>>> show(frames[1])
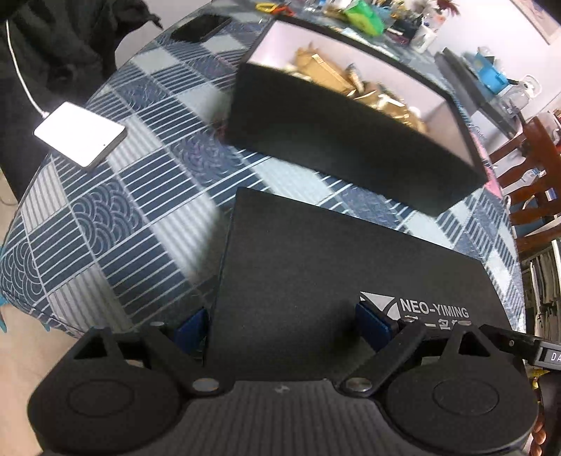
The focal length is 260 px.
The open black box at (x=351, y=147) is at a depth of 10.4 in.
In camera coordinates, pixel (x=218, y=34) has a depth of 15.7 in.
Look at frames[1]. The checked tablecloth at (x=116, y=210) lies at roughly 9.0 in from the camera.
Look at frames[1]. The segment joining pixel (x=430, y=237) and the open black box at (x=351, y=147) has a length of 7.2 in.
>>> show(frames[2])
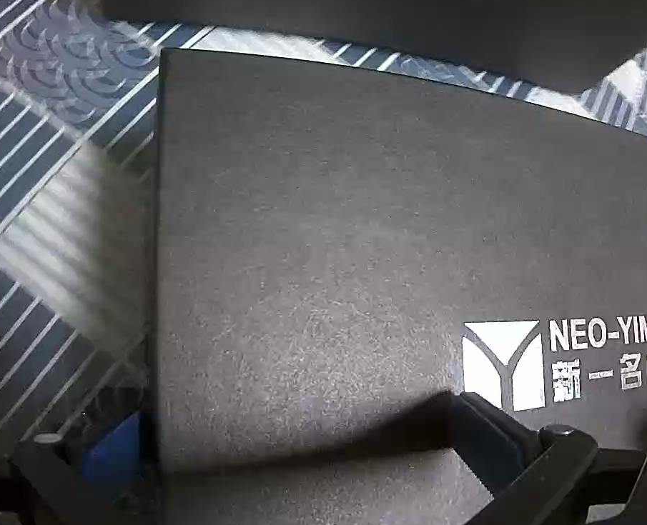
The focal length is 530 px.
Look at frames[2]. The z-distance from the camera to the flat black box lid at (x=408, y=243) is 6.1 in.
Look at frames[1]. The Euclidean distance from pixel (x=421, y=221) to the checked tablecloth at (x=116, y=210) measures 15.3 in.
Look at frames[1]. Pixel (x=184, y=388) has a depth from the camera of 2.3 in.
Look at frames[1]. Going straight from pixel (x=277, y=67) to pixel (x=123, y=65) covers 10.5 in.
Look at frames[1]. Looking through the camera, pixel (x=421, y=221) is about 13.4 in away.
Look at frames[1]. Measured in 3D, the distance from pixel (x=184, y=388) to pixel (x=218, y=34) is 23.4 in.
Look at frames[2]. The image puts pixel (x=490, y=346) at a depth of 6.3 in.
